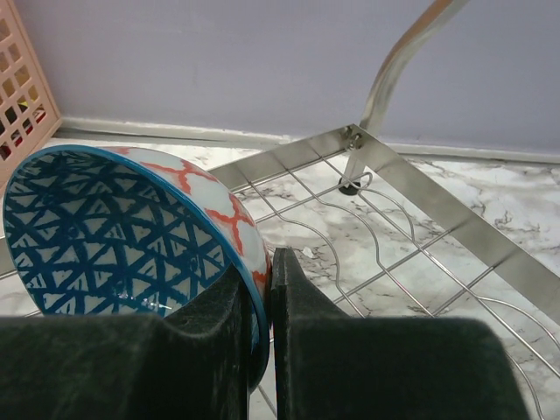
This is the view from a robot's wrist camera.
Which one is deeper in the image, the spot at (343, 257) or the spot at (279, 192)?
The spot at (279, 192) lies farther out.
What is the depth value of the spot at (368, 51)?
Depth: 0.37 metres.
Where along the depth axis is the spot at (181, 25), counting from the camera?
It's about 0.34 metres away.
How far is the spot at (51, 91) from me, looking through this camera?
0.38 metres from the camera.
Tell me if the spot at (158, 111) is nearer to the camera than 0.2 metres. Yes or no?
No
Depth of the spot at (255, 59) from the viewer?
It's about 0.37 metres away.
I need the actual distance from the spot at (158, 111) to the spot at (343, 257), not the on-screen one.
Roughly 0.28 metres in a straight line.
